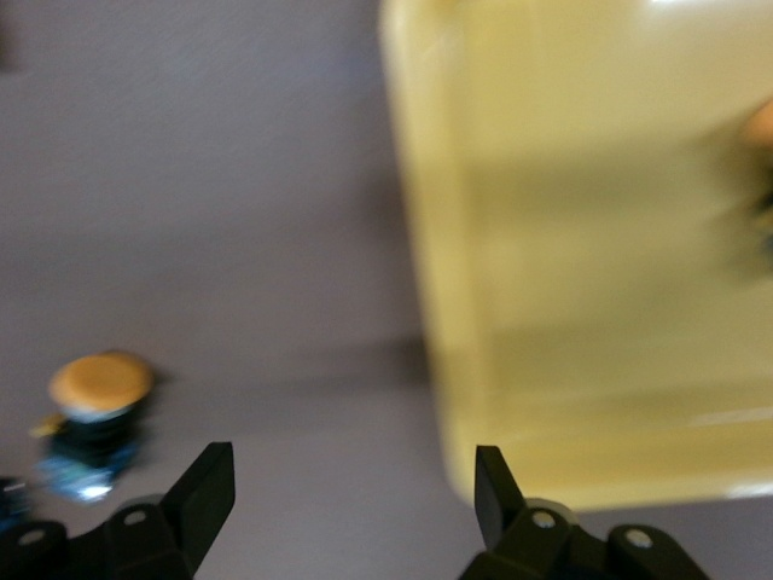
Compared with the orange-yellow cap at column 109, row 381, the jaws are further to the right in the image.
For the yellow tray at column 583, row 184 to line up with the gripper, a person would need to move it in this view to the left.
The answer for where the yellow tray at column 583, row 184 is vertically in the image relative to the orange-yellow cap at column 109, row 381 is up.
